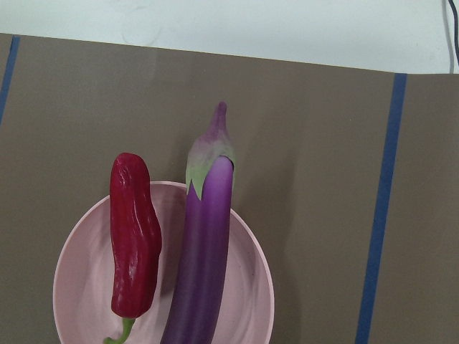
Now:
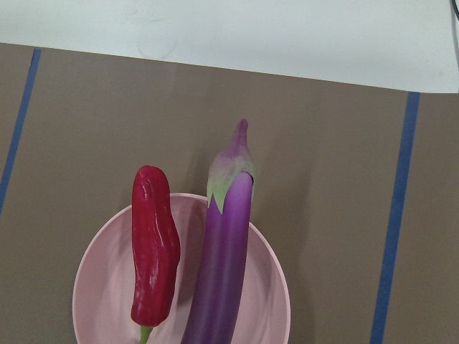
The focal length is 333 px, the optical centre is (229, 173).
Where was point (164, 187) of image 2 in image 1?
[143, 175]
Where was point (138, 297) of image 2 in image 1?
[117, 288]
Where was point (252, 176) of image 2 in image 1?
[231, 161]
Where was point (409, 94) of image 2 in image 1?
[395, 75]
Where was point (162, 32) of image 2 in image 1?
[146, 19]
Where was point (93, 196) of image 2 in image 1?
[74, 187]
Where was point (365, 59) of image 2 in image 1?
[353, 43]
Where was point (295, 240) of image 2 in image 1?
[280, 228]
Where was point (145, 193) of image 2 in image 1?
[123, 181]
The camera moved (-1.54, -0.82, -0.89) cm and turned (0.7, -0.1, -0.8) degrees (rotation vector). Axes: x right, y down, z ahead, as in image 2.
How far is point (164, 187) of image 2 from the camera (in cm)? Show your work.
Match in image 1: (143, 175)
Lens distortion: small
Corrected for the turn = (143, 175) rotated by (-0.7, 0.1, 0.8) degrees = (144, 178)
Shift in x = 144 - 164 = -20 px
Pixels from centre = 144 - 229 = -85 px
Depth = (focal length · move right - pixels from centre · move ahead) / shift = (333 · (-1.54) - (-85) · (-0.89)) / (-20) = (-512.82 - 75.65) / (-20) = -588.47 / (-20) = 29.4 cm
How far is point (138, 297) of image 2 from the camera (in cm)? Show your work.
Match in image 1: (117, 288)
Lens distortion: small
Corrected for the turn = (117, 288) rotated by (-0.7, 0.1, 0.8) degrees = (116, 291)
Shift in x = 116 - 138 = -22 px
Pixels from centre = 116 - 229 = -113 px
Depth = (focal length · move right - pixels from centre · move ahead) / shift = (333 · (-1.54) - (-113) · (-0.89)) / (-22) = (-512.82 - 100.57) / (-22) = -613.39 / (-22) = 27.9 cm
